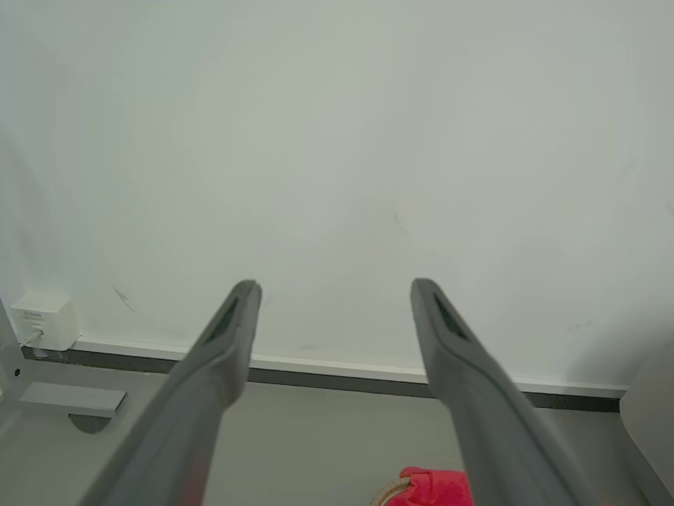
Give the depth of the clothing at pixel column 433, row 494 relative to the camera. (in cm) ~44.3 cm
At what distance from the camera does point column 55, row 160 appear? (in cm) ~56.3 cm
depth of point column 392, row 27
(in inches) ~19.0 in
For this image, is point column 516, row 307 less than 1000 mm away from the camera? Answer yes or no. Yes
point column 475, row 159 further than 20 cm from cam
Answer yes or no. Yes
